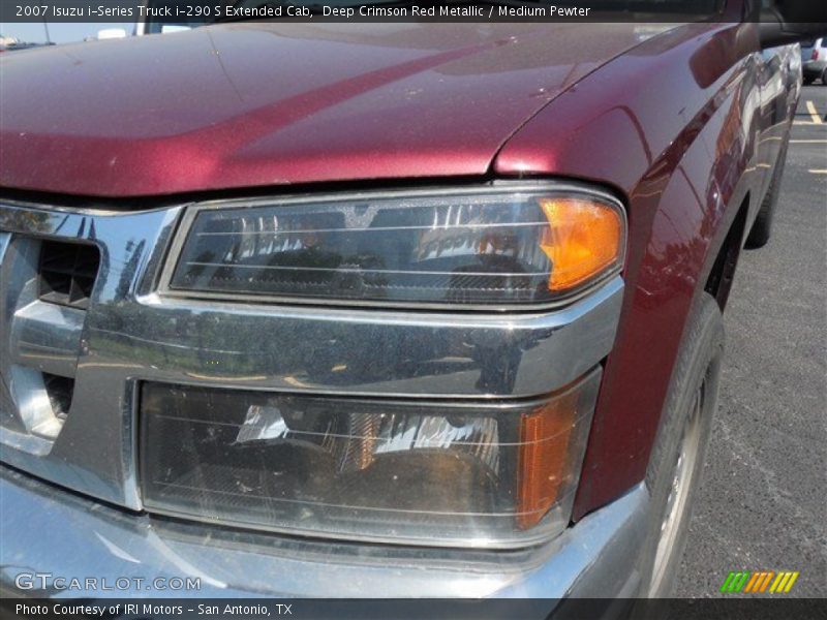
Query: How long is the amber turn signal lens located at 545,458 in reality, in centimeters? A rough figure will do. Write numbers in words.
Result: twelve centimetres
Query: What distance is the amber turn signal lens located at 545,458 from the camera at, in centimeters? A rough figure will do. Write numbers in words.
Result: one hundred ten centimetres
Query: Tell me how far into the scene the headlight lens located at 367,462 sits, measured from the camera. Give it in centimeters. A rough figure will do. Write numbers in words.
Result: one hundred twelve centimetres
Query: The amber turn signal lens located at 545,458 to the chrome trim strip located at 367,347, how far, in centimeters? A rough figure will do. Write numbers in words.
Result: nineteen centimetres
